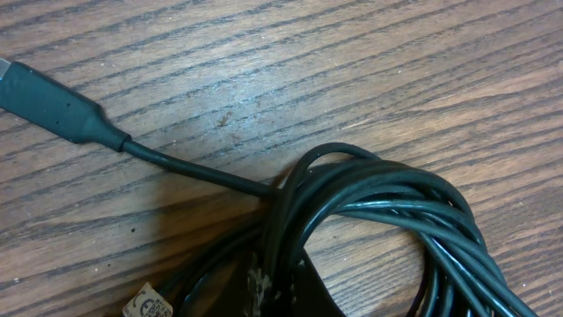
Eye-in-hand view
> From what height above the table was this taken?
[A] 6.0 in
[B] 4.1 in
[B]
